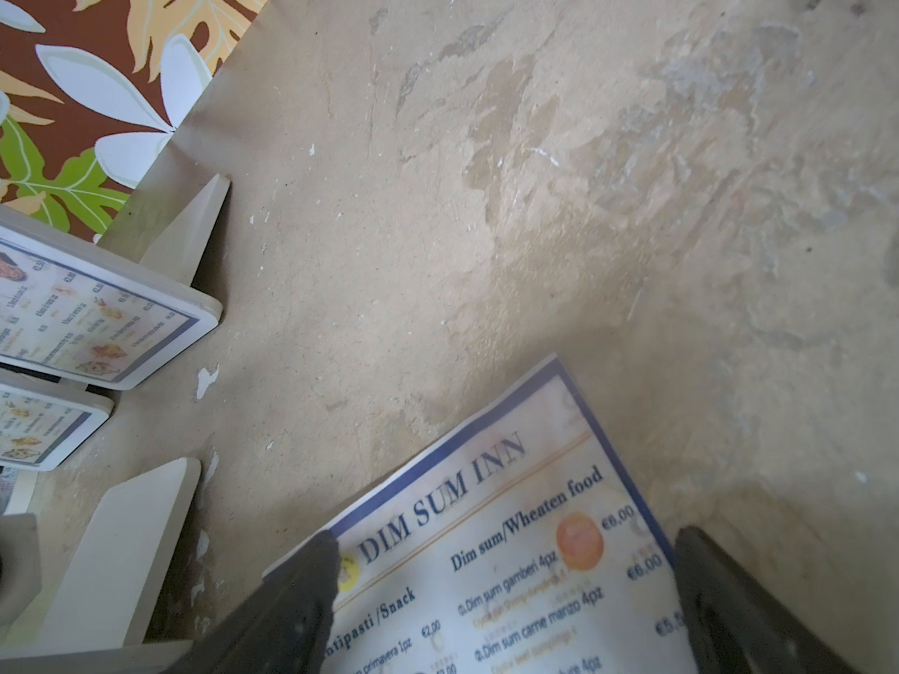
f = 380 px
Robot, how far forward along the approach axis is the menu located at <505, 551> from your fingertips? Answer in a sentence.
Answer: The menu located at <505, 551> lies ahead of the gripper tips, along the gripper axis, by 1.8 centimeters.
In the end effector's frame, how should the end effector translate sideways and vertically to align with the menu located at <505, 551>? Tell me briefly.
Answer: Move the gripper 0.1 centimeters left and 2.4 centimeters down.
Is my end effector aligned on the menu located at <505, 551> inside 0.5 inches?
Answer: no
